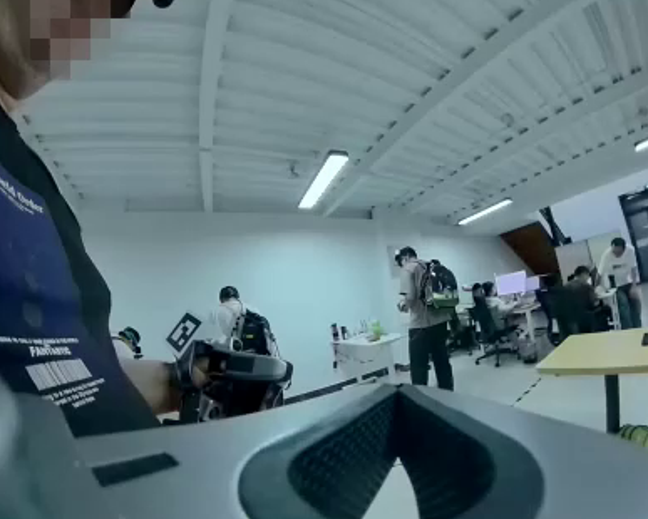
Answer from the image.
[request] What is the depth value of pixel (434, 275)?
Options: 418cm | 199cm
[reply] 199cm
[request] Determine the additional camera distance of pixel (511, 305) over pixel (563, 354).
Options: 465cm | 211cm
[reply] 211cm
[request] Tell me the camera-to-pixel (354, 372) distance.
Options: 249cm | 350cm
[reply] 350cm
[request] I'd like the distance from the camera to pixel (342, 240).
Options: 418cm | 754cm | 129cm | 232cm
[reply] 418cm
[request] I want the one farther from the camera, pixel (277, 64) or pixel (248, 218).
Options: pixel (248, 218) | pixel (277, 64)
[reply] pixel (248, 218)
